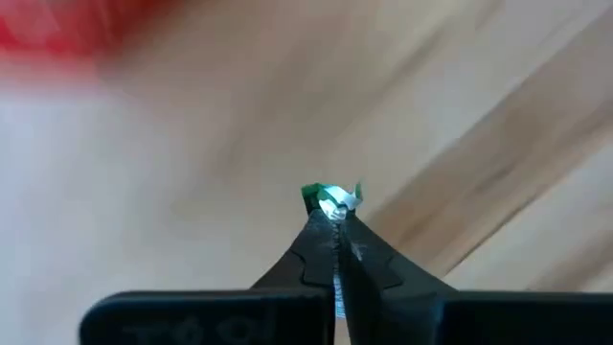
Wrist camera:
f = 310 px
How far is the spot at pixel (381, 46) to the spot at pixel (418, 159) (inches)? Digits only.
2
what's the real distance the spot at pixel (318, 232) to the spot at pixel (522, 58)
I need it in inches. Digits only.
4
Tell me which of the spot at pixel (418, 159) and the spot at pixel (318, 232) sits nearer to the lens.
spot at pixel (318, 232)
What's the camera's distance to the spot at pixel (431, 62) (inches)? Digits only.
5
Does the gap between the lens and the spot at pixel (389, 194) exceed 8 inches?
no
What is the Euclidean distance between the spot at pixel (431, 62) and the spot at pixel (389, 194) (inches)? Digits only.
2
